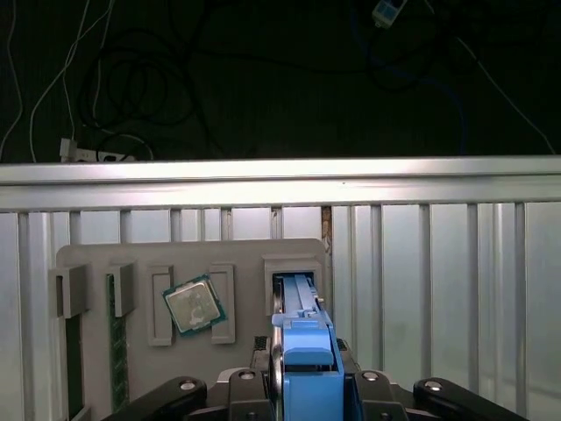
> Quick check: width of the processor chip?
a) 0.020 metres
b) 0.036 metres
b
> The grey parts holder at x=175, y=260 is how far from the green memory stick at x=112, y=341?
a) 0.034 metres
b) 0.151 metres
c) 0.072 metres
c
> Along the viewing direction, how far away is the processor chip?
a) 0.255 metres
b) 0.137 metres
a
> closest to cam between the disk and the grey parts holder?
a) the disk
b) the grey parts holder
a
